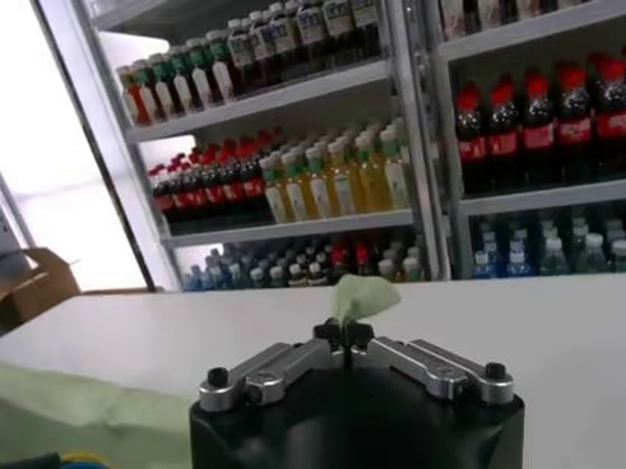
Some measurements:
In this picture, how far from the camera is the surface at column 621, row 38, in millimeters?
1028 mm
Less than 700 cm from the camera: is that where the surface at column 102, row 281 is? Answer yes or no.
Yes
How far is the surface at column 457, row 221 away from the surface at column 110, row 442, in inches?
34.4 in
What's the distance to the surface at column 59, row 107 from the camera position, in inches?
93.7 in
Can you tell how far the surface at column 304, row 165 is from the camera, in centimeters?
119.3 cm
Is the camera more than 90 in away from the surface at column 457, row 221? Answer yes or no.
No
